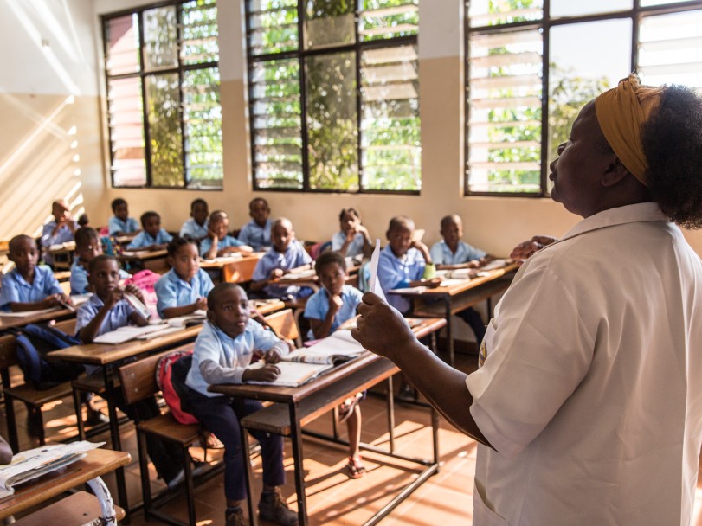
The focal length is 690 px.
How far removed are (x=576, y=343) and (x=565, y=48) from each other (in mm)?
4562

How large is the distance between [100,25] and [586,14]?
5882 mm

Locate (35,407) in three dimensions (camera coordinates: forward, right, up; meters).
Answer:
(3.33, -1.52, -0.69)

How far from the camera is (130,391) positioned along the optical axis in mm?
2857

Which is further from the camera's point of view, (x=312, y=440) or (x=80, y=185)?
(x=80, y=185)

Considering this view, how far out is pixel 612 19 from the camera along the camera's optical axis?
4.75m

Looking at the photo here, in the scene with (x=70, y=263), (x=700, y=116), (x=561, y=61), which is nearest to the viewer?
(x=700, y=116)

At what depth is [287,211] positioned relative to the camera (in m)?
6.77

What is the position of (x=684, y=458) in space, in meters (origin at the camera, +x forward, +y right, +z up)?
(1.03, 0.49, -0.29)

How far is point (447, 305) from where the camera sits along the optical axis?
14.4 feet

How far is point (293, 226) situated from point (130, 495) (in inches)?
152

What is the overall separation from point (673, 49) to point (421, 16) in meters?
1.89

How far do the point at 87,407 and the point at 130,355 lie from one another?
121 centimetres

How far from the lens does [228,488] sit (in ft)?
9.01

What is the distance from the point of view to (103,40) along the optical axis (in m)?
8.32

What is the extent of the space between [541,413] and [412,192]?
4986mm

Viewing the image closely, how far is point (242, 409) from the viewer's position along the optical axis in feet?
9.27

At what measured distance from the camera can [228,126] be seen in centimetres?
711

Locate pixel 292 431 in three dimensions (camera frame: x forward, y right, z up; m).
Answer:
(2.46, -0.21, -0.60)

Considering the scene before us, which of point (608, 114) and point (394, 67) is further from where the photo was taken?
point (394, 67)

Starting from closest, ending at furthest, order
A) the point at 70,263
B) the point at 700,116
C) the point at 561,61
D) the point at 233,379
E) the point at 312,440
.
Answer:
the point at 700,116, the point at 233,379, the point at 312,440, the point at 561,61, the point at 70,263

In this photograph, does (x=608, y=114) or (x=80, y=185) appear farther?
(x=80, y=185)

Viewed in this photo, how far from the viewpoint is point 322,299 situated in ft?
12.2
